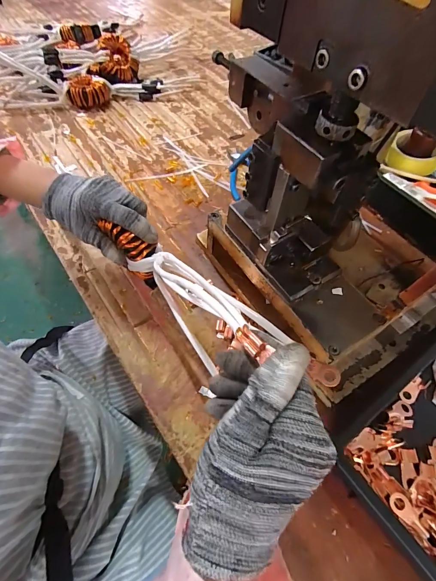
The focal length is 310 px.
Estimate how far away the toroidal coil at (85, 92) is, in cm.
69.6
